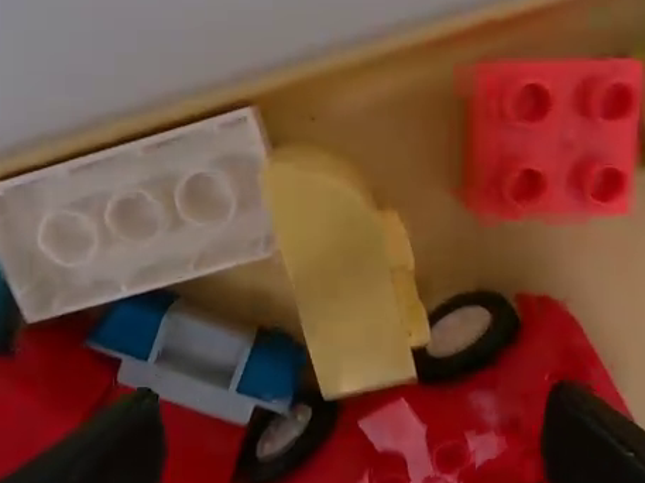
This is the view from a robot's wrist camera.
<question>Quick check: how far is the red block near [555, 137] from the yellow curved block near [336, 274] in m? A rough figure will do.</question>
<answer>0.05 metres</answer>
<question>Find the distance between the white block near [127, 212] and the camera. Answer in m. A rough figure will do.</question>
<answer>0.13 metres</answer>
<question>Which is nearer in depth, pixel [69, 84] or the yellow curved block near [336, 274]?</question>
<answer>The yellow curved block near [336, 274]</answer>
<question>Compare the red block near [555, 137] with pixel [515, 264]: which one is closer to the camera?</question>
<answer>The red block near [555, 137]</answer>
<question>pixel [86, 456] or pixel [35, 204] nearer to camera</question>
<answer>Pixel [86, 456]</answer>
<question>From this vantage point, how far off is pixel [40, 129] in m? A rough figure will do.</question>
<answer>0.13 metres</answer>
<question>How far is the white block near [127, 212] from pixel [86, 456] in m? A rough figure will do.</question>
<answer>0.07 metres</answer>
